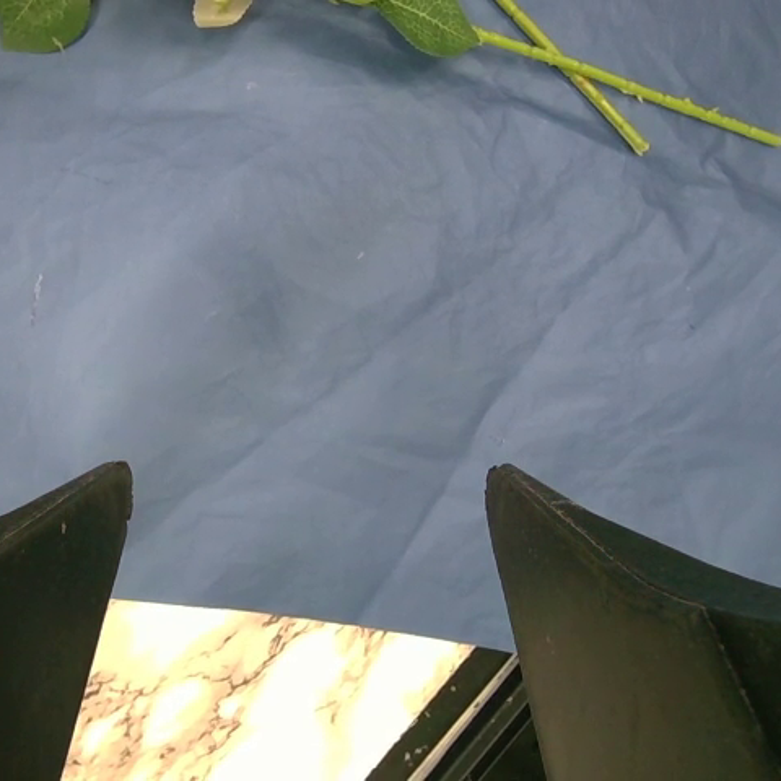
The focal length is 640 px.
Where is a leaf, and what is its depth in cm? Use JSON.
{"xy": [47, 31], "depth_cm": 24.9}
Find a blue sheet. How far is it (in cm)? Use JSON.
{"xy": [308, 269], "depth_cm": 29.0}
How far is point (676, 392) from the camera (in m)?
0.337
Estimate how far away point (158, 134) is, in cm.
26.8
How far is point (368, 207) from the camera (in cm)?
29.0
